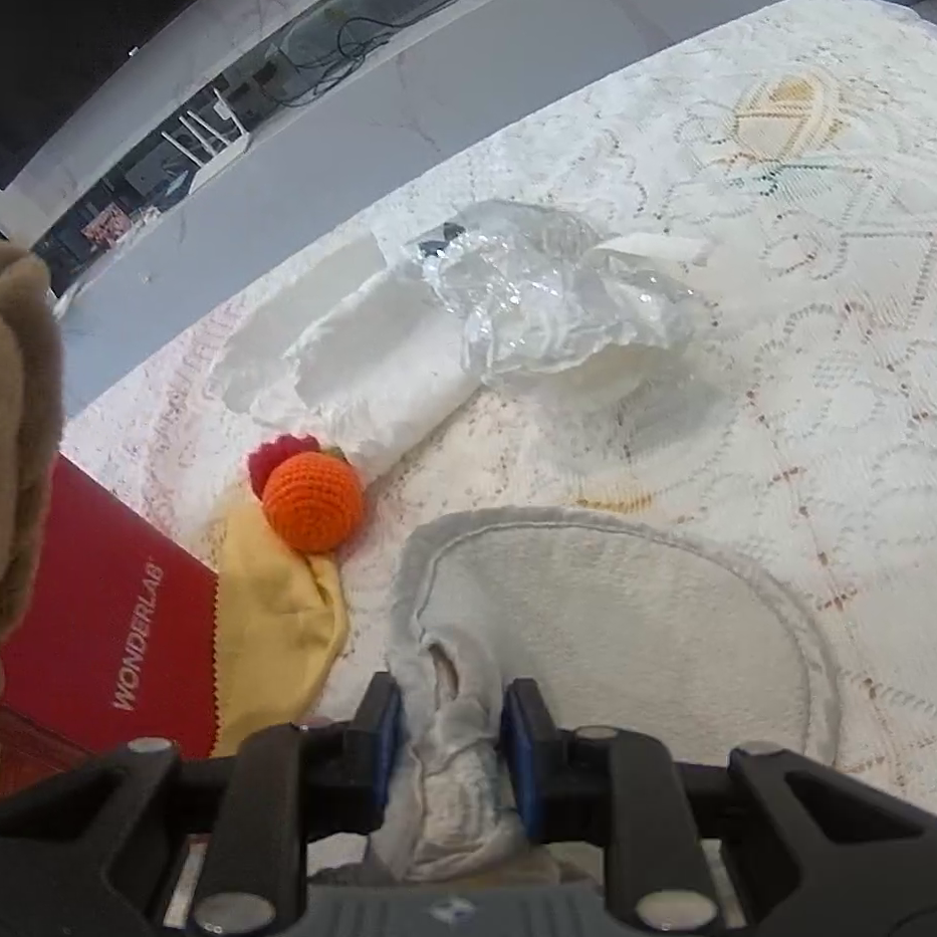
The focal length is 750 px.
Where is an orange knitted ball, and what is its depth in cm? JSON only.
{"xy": [314, 504], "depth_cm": 30.0}
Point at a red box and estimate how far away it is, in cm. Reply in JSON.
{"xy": [108, 635], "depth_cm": 25.6}
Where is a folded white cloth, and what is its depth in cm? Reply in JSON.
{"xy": [360, 384], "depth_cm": 33.7}
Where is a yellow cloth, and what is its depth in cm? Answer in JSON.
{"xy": [279, 635], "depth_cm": 29.8}
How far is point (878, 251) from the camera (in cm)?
24.5
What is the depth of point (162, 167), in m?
1.852
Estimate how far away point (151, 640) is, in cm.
27.4
